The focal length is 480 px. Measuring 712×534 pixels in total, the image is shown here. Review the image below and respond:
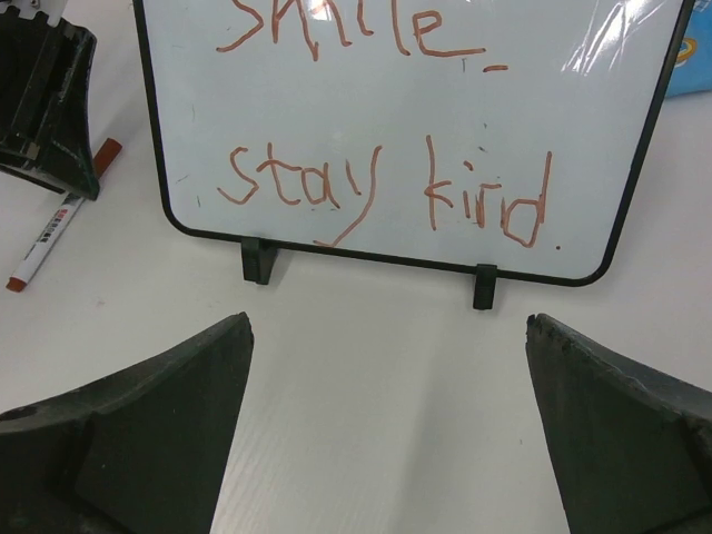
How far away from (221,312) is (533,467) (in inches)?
8.78

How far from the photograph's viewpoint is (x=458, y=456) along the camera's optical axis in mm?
282

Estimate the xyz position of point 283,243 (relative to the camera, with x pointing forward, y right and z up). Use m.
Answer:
(0.329, -0.048, 0.016)

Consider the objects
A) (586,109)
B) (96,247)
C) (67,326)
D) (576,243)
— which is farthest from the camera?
(96,247)

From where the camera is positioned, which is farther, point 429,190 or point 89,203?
point 89,203

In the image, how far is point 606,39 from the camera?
0.236 meters

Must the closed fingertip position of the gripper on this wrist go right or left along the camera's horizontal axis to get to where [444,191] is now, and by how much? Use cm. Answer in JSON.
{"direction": "right", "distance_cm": 4.4}

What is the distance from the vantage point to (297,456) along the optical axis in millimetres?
288

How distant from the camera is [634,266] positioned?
33.5cm

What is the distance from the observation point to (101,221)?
1.237ft

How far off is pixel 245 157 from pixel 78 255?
155mm

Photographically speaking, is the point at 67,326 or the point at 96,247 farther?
the point at 96,247

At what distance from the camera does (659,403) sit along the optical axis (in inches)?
2.99

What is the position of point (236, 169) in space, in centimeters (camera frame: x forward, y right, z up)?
(31.3, -7.5, 6.2)

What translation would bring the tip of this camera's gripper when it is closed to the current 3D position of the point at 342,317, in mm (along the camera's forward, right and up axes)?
(180, -19, -17)

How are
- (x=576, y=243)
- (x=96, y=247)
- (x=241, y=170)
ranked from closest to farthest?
(x=576, y=243) → (x=241, y=170) → (x=96, y=247)

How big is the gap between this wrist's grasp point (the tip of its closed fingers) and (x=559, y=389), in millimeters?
54

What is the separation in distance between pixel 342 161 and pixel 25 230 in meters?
0.255

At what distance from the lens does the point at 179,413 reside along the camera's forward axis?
0.335ft

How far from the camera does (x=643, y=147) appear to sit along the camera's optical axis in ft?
0.836

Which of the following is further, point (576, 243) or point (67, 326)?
point (67, 326)

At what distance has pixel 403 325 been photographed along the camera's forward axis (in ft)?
1.061

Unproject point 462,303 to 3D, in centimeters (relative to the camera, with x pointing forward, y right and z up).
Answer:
(32.9, 7.4, -2.5)

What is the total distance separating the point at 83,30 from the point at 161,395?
32.1 centimetres

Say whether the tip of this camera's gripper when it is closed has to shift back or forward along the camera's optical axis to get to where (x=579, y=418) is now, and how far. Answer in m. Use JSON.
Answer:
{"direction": "back", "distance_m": 0.046}

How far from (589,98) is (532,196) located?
2.40 inches
